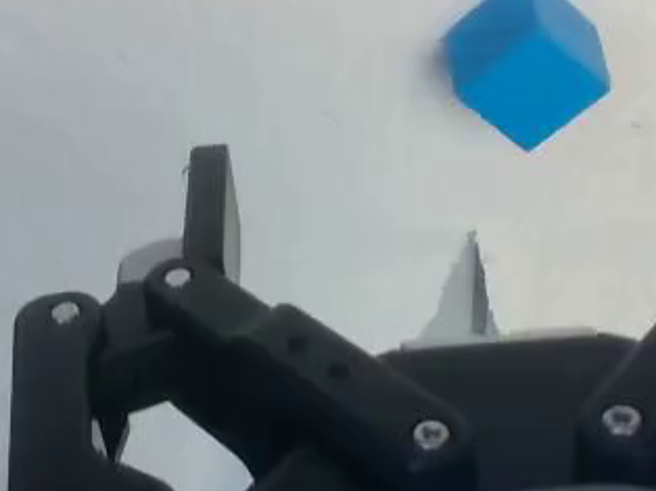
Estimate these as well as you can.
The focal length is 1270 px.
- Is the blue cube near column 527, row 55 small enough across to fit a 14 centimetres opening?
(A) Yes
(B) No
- A
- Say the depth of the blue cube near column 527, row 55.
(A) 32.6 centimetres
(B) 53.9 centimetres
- B
